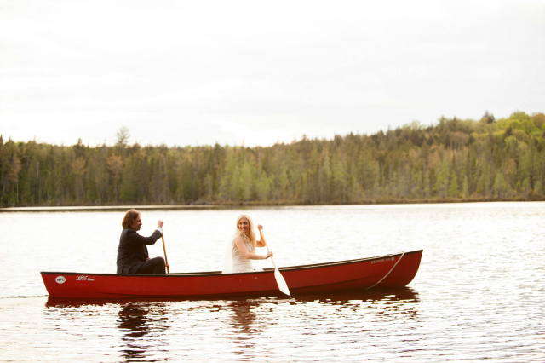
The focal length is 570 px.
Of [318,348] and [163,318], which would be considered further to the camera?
[163,318]

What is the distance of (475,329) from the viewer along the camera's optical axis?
35.9ft

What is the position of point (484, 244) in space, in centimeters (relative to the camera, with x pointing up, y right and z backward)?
(-337, 1125, -3034)

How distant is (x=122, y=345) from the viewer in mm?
10031

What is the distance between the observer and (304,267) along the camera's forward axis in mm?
14570

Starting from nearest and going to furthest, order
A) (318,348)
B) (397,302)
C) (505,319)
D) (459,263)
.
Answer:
(318,348), (505,319), (397,302), (459,263)

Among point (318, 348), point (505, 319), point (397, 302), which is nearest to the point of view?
point (318, 348)

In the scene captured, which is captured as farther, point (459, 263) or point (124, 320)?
point (459, 263)

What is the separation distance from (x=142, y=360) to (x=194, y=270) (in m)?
13.0

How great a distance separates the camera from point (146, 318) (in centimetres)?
1249

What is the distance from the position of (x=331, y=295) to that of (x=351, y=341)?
4.83m

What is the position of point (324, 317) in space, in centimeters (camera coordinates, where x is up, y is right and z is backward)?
(-290, 110, -1220)

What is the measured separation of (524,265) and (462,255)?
4425mm

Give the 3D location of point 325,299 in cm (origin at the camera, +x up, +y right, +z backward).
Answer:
(-296, 134, -1434)

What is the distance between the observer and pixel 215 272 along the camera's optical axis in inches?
600

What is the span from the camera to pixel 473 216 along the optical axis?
6656cm

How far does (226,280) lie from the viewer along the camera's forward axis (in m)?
14.0

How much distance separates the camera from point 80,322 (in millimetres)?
12078

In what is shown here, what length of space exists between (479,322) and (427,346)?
2491mm

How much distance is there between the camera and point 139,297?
1460 cm

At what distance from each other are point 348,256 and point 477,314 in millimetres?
13447

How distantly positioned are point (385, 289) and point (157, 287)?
610cm

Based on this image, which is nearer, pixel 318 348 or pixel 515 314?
pixel 318 348
